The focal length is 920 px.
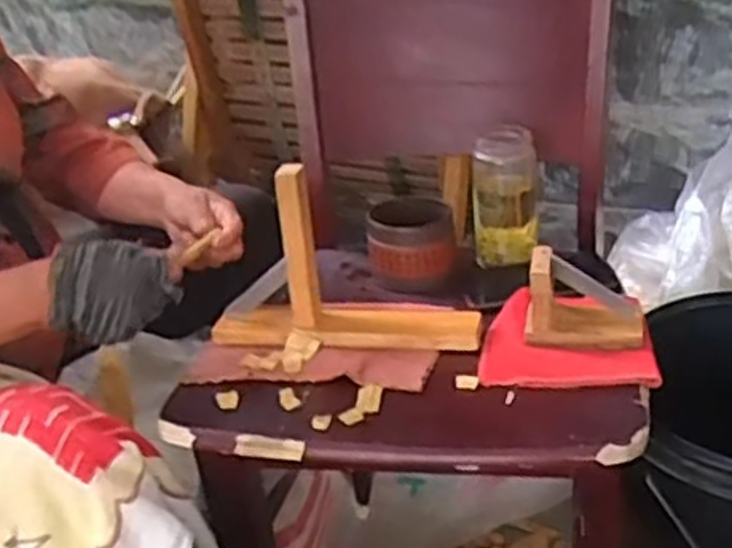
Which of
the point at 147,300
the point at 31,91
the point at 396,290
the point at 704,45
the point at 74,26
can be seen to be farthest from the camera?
the point at 74,26

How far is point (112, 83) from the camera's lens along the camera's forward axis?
158.4 centimetres

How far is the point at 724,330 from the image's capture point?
99.7 cm

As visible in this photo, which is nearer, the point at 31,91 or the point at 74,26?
the point at 31,91

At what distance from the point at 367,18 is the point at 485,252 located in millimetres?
300

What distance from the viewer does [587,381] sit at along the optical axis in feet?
2.671

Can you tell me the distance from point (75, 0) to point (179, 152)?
16.47 inches

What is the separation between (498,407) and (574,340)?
4.51 inches

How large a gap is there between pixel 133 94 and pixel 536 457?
110.3 centimetres

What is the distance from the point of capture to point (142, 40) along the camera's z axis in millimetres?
1949

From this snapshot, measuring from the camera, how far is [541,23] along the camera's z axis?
101.6 centimetres

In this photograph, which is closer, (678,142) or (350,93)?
(350,93)

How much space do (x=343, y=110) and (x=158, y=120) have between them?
2.360ft

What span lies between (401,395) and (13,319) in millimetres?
343

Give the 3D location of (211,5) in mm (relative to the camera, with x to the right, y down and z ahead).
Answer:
(-268, -478, 1713)

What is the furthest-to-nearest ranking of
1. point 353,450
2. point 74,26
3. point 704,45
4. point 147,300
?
point 74,26
point 704,45
point 147,300
point 353,450

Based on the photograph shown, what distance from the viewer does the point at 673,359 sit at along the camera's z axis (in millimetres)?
1009

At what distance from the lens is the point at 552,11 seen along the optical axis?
100.5 cm

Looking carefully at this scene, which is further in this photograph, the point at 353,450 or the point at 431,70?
the point at 431,70

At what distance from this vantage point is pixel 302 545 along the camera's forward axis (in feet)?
3.545

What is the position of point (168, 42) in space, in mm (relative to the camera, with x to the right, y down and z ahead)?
(-388, -464, 1936)

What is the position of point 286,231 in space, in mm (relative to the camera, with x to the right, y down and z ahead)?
(-73, -39, 891)

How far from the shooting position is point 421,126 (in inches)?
42.57
